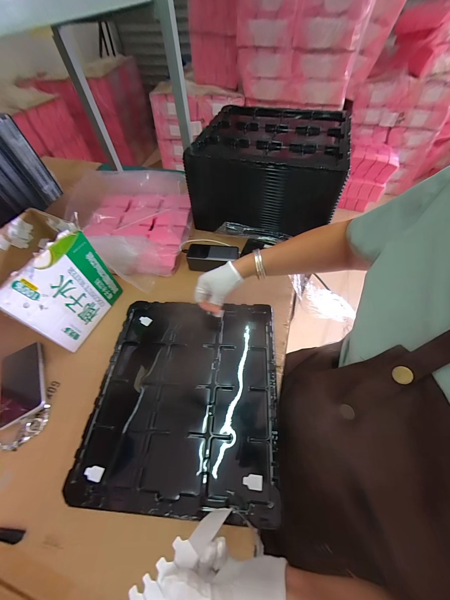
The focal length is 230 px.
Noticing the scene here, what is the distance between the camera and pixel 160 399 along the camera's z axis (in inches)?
16.95

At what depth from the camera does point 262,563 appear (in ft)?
0.788

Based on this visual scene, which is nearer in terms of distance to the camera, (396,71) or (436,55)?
(436,55)

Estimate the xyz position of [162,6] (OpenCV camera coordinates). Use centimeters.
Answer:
(-14.1, -66.1, 51.7)

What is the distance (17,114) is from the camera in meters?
1.336

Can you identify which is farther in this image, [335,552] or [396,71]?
[396,71]

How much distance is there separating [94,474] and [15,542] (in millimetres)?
118

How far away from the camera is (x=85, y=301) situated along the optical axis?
0.487 meters

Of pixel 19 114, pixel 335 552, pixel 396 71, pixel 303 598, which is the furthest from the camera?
pixel 396 71

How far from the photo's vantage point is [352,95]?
1738 mm

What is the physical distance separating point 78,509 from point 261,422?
31.1 cm

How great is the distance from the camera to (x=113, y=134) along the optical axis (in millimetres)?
2107

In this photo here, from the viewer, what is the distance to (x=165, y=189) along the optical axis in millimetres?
718

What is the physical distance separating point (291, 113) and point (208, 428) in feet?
2.848

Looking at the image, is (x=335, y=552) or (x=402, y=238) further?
(x=335, y=552)

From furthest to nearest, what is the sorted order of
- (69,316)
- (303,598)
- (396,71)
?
(396,71) > (69,316) > (303,598)

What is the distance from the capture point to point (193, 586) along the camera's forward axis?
0.691 ft

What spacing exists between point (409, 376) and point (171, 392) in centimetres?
36.9

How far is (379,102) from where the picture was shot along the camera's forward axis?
69.68 inches

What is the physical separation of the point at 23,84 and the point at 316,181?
2477mm

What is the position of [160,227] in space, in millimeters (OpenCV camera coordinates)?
(-187, -209, 664)

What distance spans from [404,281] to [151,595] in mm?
394

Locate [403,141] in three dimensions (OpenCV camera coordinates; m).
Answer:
(1.381, -1.225, 1.778)
